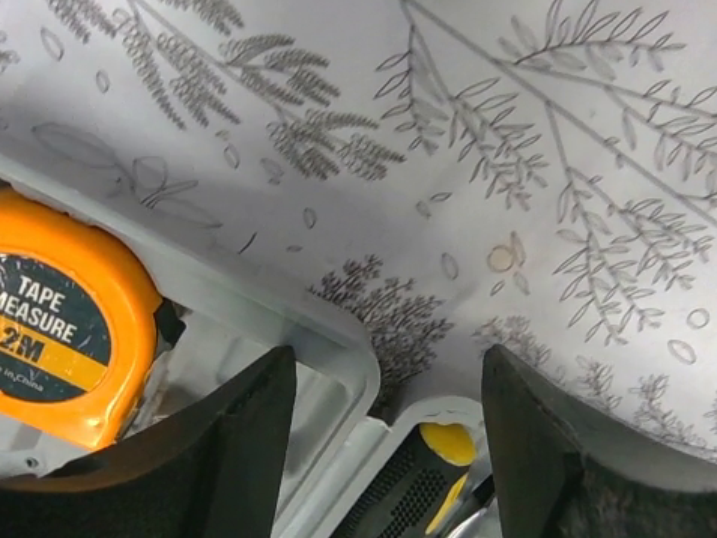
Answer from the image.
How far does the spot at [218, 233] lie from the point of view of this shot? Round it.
approximately 0.16 m
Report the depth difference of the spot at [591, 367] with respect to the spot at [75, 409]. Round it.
approximately 0.02 m
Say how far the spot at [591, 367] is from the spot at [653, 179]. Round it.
approximately 0.06 m
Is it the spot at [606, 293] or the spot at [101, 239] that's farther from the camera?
the spot at [606, 293]
